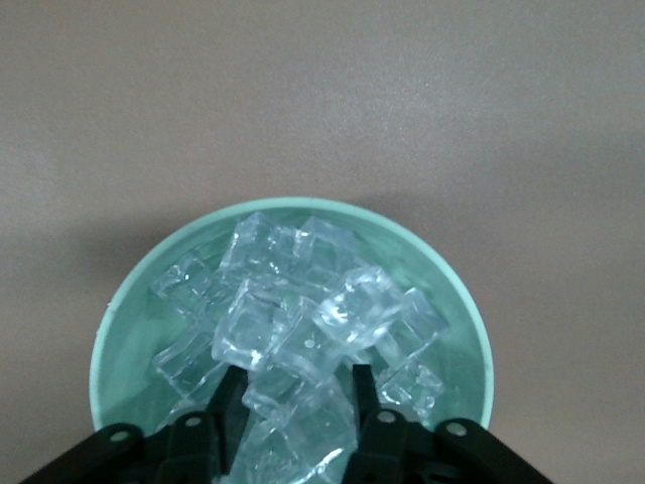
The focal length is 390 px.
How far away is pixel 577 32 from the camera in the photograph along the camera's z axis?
16.6cm

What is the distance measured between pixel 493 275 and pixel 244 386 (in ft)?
0.39

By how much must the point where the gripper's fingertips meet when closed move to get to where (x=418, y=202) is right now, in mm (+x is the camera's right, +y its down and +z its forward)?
(53, -78, 11)

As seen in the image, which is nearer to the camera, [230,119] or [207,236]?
[207,236]

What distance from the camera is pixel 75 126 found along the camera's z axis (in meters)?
0.17

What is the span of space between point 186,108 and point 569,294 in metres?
0.19

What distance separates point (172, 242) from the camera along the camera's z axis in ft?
0.41

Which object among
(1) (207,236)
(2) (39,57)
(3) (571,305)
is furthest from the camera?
(3) (571,305)

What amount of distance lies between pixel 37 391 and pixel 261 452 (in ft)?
0.38

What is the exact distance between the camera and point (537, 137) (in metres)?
0.17

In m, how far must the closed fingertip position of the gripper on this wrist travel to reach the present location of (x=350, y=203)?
0.08

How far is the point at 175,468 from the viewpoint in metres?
0.09

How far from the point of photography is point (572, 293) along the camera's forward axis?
18.3 centimetres

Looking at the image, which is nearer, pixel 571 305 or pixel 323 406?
pixel 323 406

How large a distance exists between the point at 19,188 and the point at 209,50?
0.10m

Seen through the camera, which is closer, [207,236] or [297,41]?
[207,236]

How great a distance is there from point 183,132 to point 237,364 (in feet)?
0.33

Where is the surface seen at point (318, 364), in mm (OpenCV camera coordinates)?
(-2, 46, 148)

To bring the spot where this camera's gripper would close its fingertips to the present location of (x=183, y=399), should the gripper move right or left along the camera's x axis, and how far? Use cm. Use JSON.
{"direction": "left", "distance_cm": 4.6}

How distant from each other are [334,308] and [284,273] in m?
0.02

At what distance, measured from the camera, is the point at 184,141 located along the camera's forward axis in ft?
0.55

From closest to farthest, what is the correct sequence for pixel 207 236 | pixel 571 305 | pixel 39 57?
pixel 207 236 < pixel 39 57 < pixel 571 305

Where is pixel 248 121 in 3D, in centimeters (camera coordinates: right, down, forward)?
(-3.3, -5.2, 16.7)

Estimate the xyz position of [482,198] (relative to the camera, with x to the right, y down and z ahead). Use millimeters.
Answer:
(71, -20, 175)

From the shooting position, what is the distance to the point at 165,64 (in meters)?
0.16

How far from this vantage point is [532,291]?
0.597ft

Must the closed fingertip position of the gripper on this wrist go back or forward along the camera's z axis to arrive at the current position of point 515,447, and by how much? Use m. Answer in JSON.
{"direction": "forward", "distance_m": 0.030}
